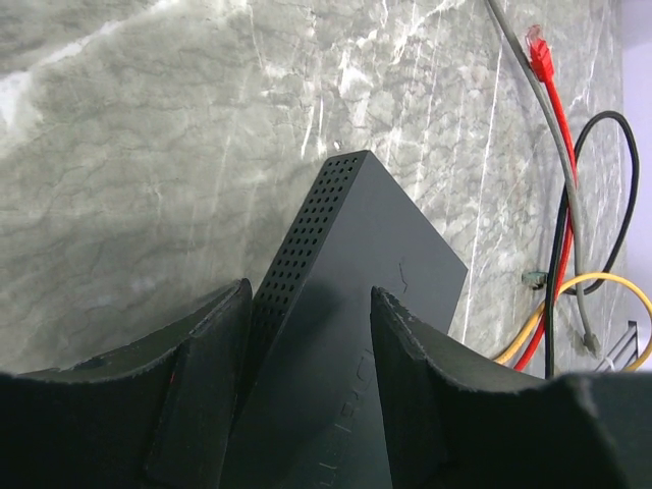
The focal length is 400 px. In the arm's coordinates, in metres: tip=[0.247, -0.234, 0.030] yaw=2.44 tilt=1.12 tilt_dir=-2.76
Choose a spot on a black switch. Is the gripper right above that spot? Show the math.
Black switch: at (357, 306)
Going straight down, the gripper lands at: (308, 294)
Error right in the picture ≈ 0.022 m
Error up in the picture ≈ -0.006 m
Picture right, in the arm's axes = (cos(yaw), sin(yaw)) = (cos(2.44), sin(2.44)) = (-0.764, 0.645)
Picture up, in the arm's axes = (-sin(yaw), cos(yaw)) = (-0.645, -0.764)
Move = error right × picture right + error up × picture up = 0.022 × (-0.764, 0.645) + (-0.006) × (-0.645, -0.764) = (-0.013, 0.019) m
New position = tip + move = (0.247, -0.234) + (-0.013, 0.019) = (0.234, -0.215) m
Distance to move = √((-0.013)² + 0.019²) = 0.023 m
Lined up (within 0.02 m)? 0.023 ≥ 0.02, so no
